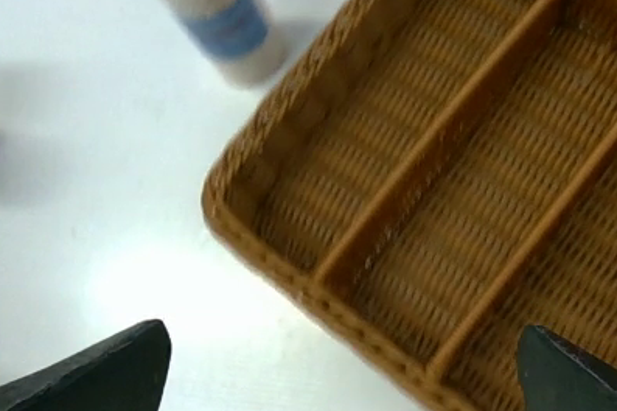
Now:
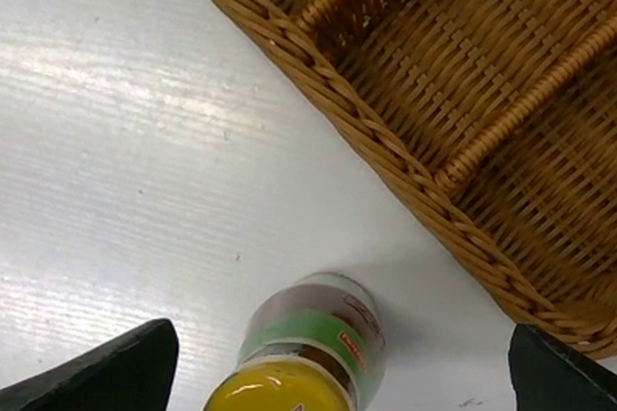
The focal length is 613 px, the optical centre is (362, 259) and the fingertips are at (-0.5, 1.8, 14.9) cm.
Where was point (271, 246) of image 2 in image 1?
out of view
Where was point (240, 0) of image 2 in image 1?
[273, 274]
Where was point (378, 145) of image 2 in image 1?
[379, 357]
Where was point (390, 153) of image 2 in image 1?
[389, 361]
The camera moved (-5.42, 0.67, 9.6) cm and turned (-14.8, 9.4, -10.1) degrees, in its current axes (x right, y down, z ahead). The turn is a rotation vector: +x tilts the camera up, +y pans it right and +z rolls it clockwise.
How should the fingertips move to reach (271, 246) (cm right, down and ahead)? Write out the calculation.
In image 1: out of view, so can't triangulate
Estimated depth ≈ 31.0 cm
Right of the camera = (x − centre x) × depth ÷ focal length = (271 − 362) × 31.0 ÷ 613 = -4.6 cm
Down from the camera = (y − centre y) × depth ÷ focal length = (246 − 259) × 31.0 ÷ 613 = -0.7 cm
Offset = (right, down, depth) − fingertips = (-4.6, -0.7, 31.0) − (-0.5, 1.8, 14.9) = (-4.1, -2.5, 16.1) cm
If I closed now, would that point be between the fingertips? no
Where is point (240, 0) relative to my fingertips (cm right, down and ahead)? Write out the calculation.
In image 1: (273, 274)
Lens distortion: small
Without the rotation = (273, 274) rotated by (14.8, -9.4, 10.1) degrees = (175, 84)
Parallax in y = 84 − 0 = 84 px
Pixels from centre = 84 − 259 = -175 px
Depth = (focal length × move down − pixels from centre × move ahead) ÷ parallax = (613 × 0.67 − (-175) × 9.6) ÷ 84 = (410.71 − (-1680)) ÷ 84 = 2090.71 ÷ 84 = 24.9 cm
Right of the camera = (x − centre x) × depth ÷ focal length = (240 − 362) × 24.9 ÷ 613 = -5.0 cm
Down from the camera = (y − centre y) × depth ÷ focal length = (0 − 259) × 24.9 ÷ 613 = -10.5 cm
Offset = (right, down, depth) − fingertips = (-5.0, -10.5, 24.9) − (-0.5, 1.8, 14.9) = (-4.5, -12.3, 10.0) cm
If I closed now, would that point be between the fingertips? no
